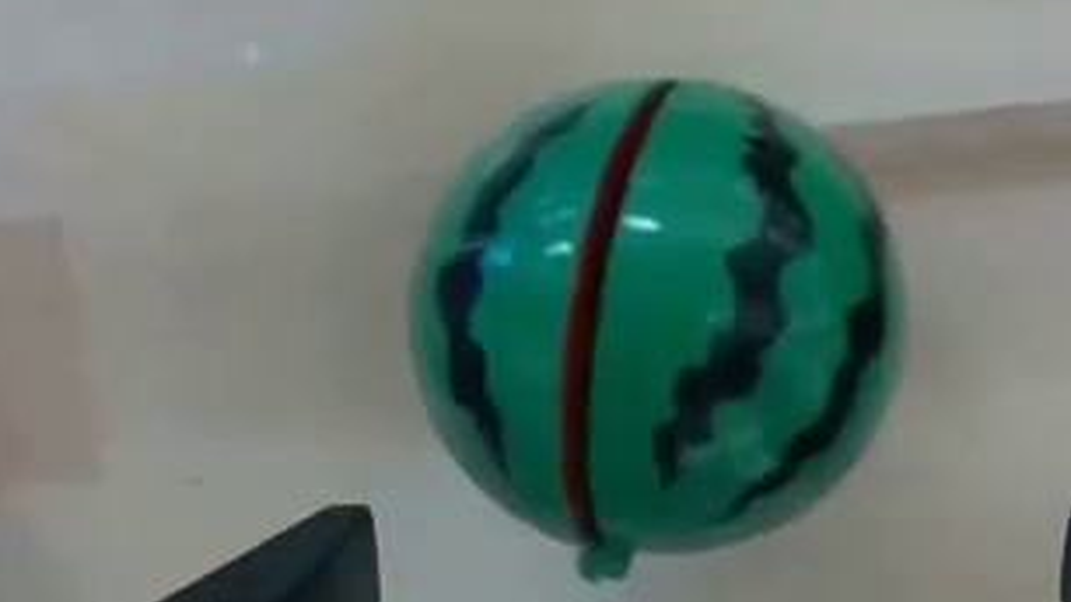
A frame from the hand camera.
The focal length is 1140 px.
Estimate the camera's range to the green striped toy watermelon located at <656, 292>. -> 12.4 cm
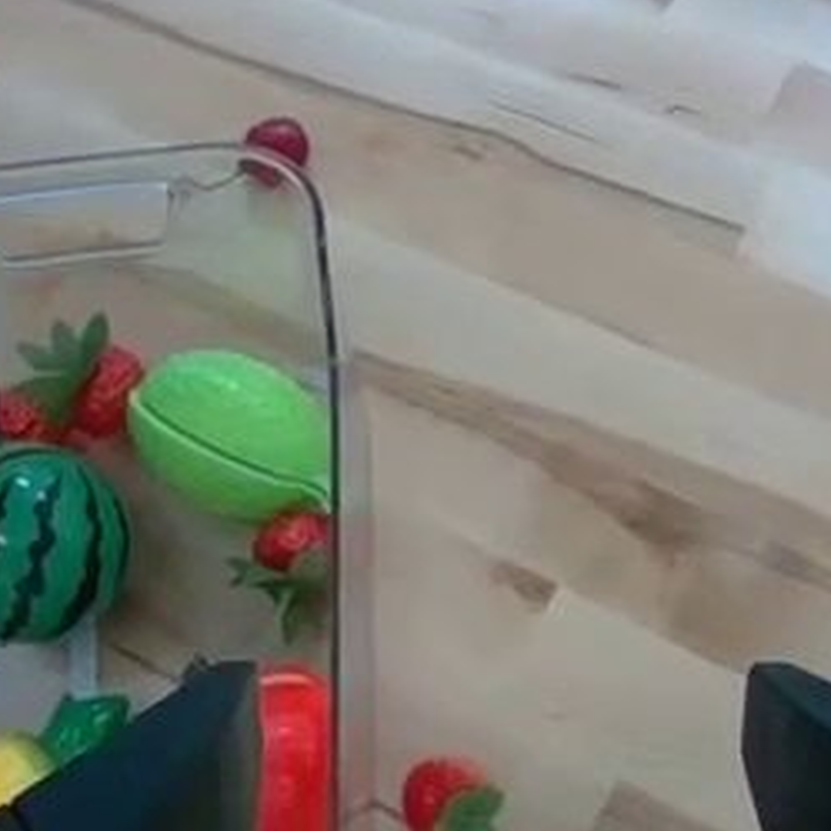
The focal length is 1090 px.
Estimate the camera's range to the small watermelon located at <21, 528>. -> 31.7 cm
